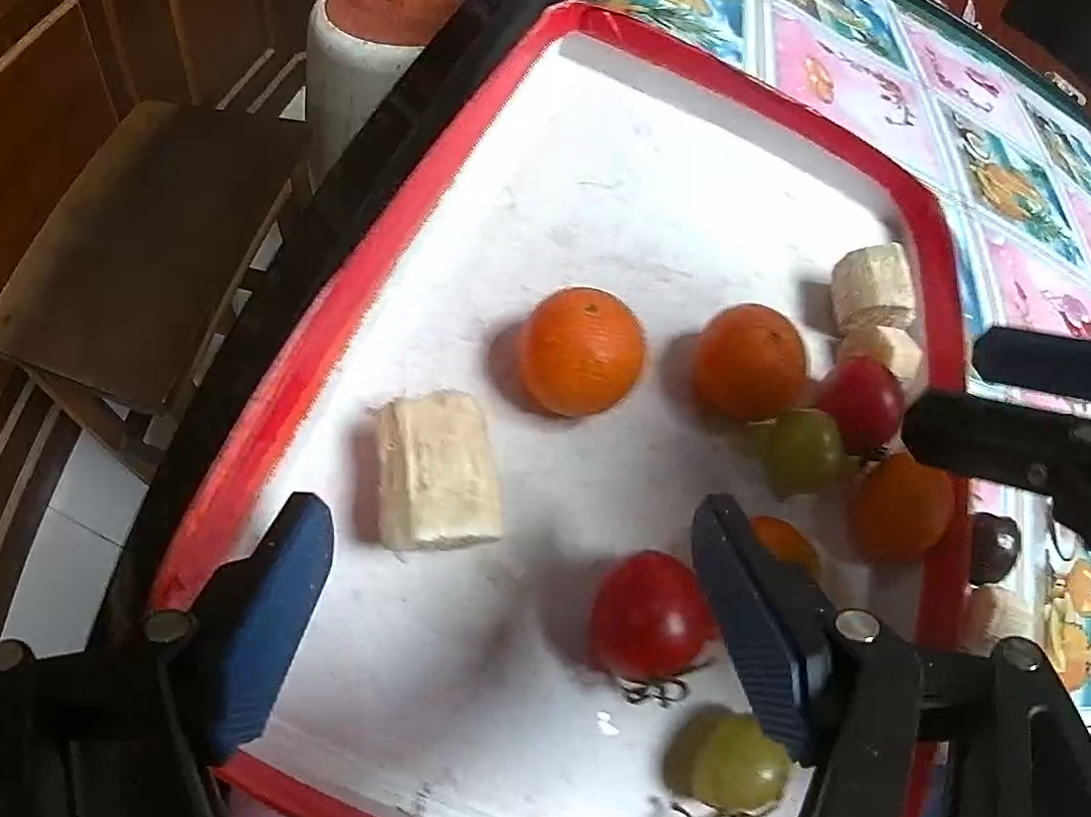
In a re-render with exponential distance fog, which would show stronger contrast, the stool seen at (114, 304) or the pale sugarcane chunk seen at (437, 463)?
[a] the pale sugarcane chunk [b] the stool
Answer: a
After exchanging the positions of the pale sugarcane chunk seen at (437, 463) and the stool seen at (114, 304), would the camera see the stool seen at (114, 304) as the more distant of the two?
[a] yes [b] no
Answer: b
Reading the photo as a north-up map, which of the green grape seen at (739, 772) or the pale sugarcane chunk seen at (437, 463) would you reach first when walking in from its northern edge?
[a] the pale sugarcane chunk [b] the green grape
Answer: a
Sweeping the stool seen at (114, 304) closer to the pale sugarcane chunk seen at (437, 463): fingers go on which side of the stool seen at (114, 304), right or left, in the camera view?
[a] right [b] left
Answer: b
If I nudge the pale sugarcane chunk seen at (437, 463) closer to the stool seen at (114, 304), which way does it travel in the photo, right or left?
[a] right [b] left
Answer: b
